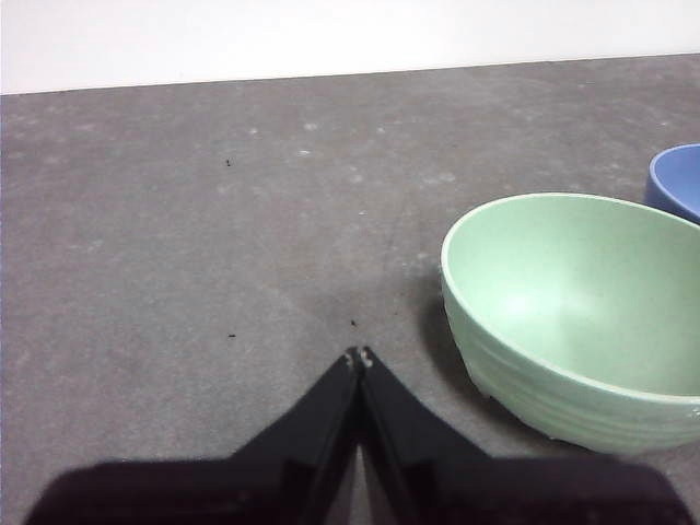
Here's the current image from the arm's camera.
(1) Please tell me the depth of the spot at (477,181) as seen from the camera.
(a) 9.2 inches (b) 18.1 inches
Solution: (b) 18.1 inches
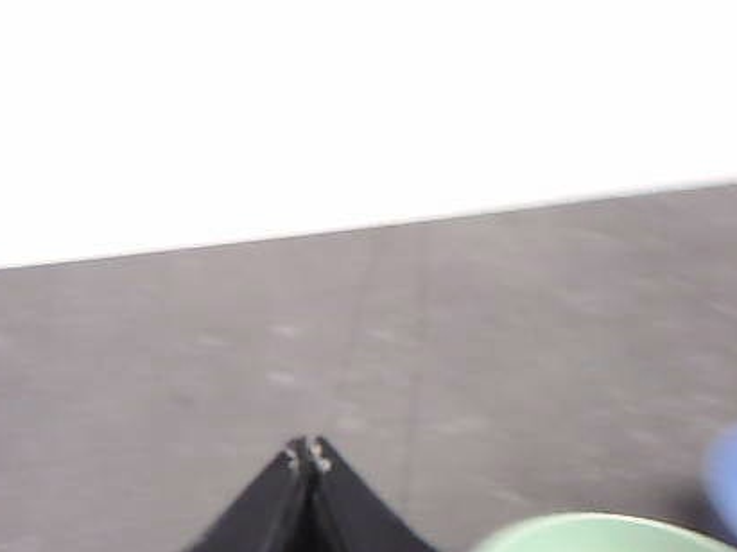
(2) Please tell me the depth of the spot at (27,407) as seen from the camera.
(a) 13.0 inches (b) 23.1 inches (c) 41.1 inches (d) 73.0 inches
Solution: (b) 23.1 inches
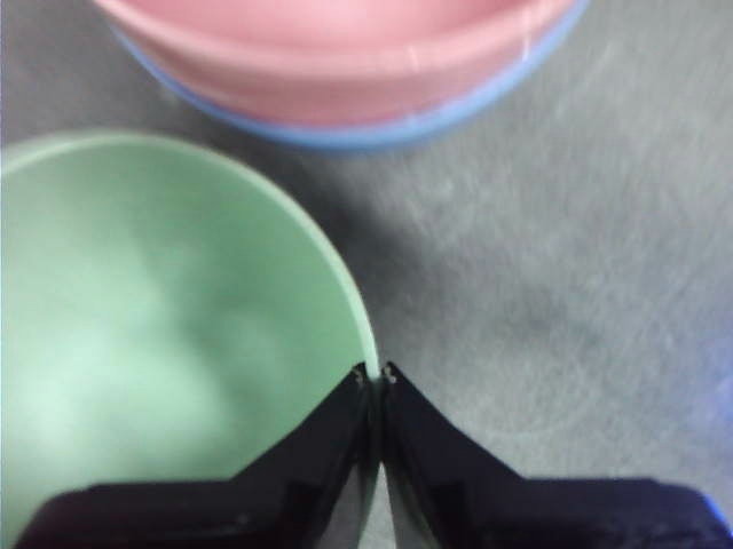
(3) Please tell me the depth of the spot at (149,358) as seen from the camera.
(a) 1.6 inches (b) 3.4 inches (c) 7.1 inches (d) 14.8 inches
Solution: (c) 7.1 inches
